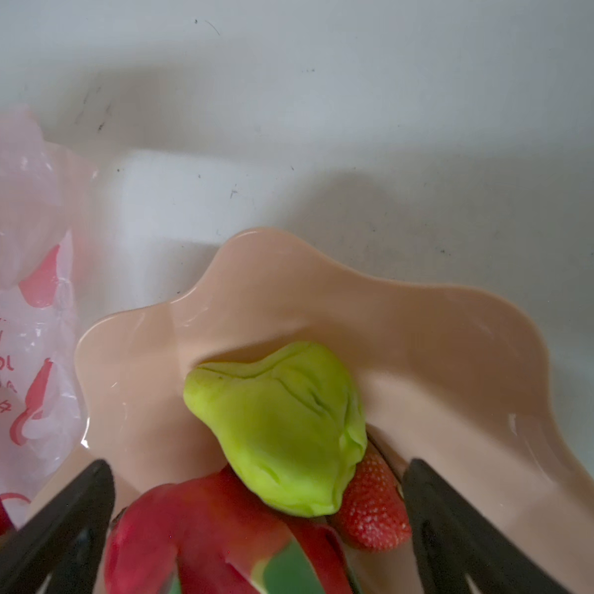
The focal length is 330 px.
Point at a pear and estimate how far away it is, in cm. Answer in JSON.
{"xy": [280, 427], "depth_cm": 12.6}
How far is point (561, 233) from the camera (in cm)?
16.4
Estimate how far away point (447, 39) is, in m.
0.188
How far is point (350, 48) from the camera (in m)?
0.204
